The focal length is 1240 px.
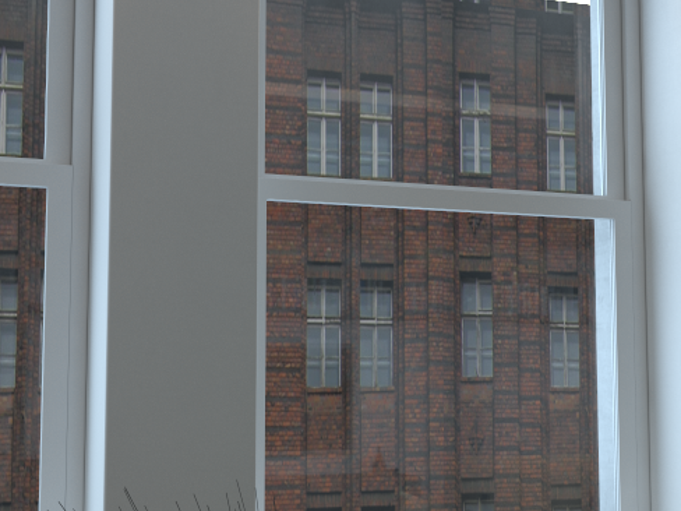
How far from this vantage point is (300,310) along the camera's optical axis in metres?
3.72

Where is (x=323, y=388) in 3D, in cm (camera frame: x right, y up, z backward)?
(-5, -40, -371)

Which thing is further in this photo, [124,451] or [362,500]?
[362,500]

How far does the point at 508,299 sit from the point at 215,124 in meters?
1.18

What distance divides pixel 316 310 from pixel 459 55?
99 cm

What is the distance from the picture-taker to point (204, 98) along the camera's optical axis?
3.33 m

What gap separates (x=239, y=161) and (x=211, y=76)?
9.5 inches

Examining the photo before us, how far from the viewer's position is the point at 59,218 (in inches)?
138

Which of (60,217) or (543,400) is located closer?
(60,217)

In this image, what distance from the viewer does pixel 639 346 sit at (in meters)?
4.10

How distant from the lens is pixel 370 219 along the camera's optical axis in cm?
382

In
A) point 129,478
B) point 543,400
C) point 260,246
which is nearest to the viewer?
point 129,478

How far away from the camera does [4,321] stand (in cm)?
342

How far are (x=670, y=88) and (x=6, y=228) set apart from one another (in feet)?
7.04

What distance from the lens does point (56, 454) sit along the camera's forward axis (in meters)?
3.42

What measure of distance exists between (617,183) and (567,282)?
1.34 ft

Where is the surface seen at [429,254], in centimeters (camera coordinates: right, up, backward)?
(28, 0, -388)

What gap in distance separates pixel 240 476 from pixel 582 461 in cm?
128

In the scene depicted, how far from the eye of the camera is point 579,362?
4023mm

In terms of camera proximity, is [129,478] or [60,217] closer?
[129,478]

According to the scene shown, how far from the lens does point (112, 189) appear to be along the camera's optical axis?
3223mm

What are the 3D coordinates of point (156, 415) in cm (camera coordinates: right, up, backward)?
(-47, -41, -320)

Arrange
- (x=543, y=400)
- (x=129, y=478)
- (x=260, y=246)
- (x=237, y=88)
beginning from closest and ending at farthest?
(x=129, y=478) → (x=237, y=88) → (x=260, y=246) → (x=543, y=400)
